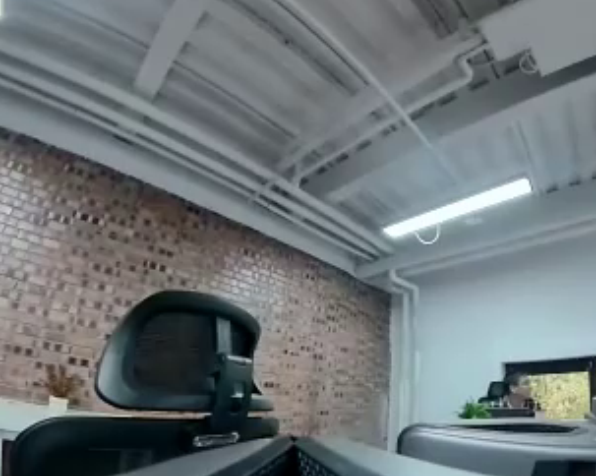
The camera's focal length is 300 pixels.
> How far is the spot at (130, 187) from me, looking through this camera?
about 6.5 ft
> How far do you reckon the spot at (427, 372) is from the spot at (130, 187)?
about 11.4 ft
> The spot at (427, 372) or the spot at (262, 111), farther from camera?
the spot at (427, 372)
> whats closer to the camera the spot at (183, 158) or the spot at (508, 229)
the spot at (183, 158)
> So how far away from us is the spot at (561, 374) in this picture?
about 7.1 ft
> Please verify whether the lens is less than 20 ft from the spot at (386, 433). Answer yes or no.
yes
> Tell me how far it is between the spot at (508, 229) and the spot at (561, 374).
about 5.2 ft
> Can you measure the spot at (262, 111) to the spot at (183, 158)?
about 2.2 ft
